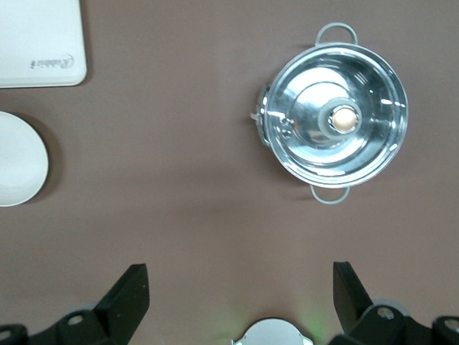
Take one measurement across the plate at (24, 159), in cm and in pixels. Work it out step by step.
Real span ≈ 16.9 cm
Edge pixels: (24, 121), (24, 202)
Span in pixels = 202 − 121 = 81 px
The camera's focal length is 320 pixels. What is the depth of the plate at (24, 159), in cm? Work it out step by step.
Depth = focal length × real span ÷ span in pixels = 320 × 16.9 ÷ 81 = 66.8 cm
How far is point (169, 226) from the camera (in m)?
0.690
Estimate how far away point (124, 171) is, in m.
0.670
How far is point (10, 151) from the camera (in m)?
0.650
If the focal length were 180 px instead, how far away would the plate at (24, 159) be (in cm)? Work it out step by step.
Depth = focal length × real span ÷ span in pixels = 180 × 16.9 ÷ 81 = 37.6 cm
